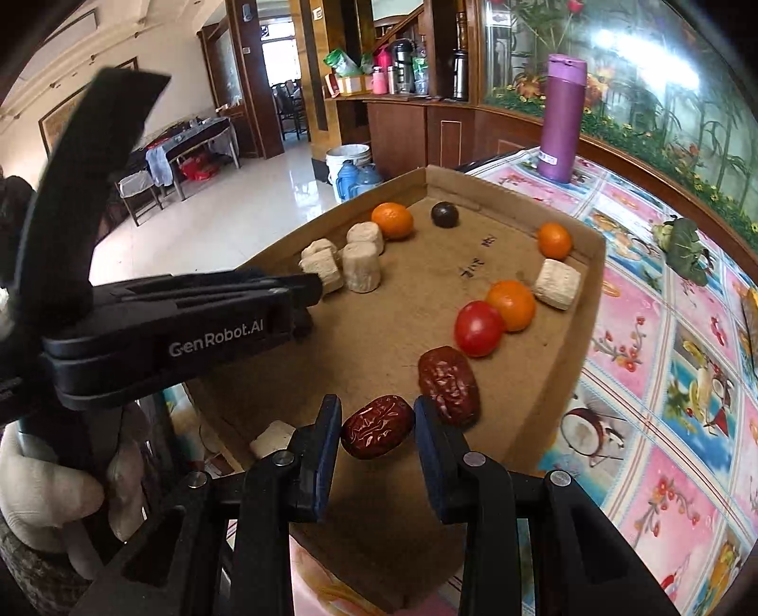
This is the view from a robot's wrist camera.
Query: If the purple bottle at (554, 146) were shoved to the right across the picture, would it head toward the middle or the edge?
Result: the edge
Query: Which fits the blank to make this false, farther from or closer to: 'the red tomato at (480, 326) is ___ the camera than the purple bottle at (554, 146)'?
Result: farther from
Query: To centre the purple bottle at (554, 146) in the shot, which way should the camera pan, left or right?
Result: right
